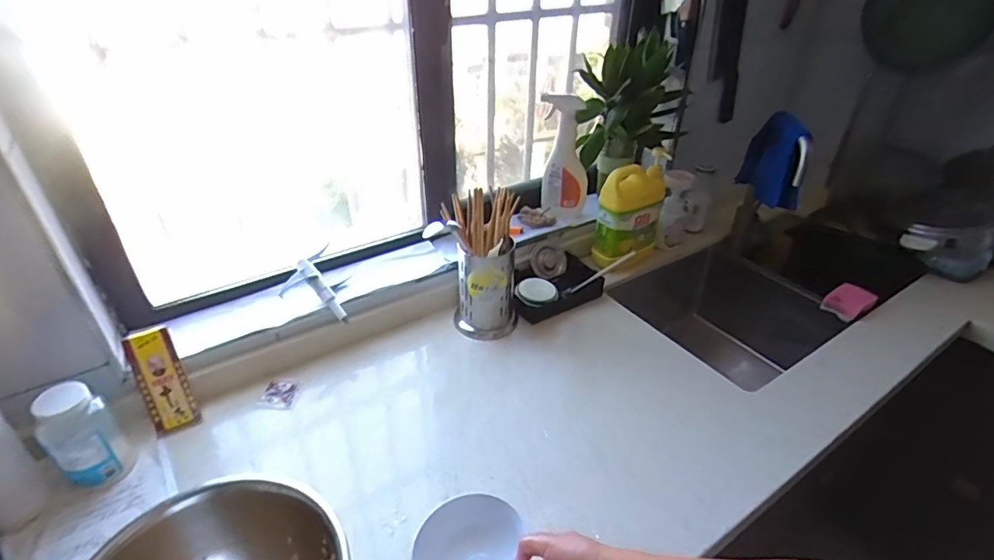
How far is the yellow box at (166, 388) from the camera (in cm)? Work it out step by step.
Endpoints: (142, 331), (180, 429)
True size ≈ 15.2 cm
Apparent size = √((180 - 142)² + (429 - 331)²) = 105 px
Focal length ≈ 520 px
Depth = focal length · true size / apparent size = 520 · 15.2 / 105 = 75.3 cm
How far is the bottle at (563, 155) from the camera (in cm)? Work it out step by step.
Endpoints: (564, 94), (563, 220)
True size ≈ 26.3 cm
Apparent size = √((564 - 563)² + (220 - 94)²) = 126 px
Depth = focal length · true size / apparent size = 520 · 26.3 / 126 = 108.5 cm
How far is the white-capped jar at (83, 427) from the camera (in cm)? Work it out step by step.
Endpoints: (54, 384), (111, 483)
True size ≈ 14.6 cm
Apparent size = √((111 - 54)² + (483 - 384)²) = 114 px
Depth = focal length · true size / apparent size = 520 · 14.6 / 114 = 66.6 cm
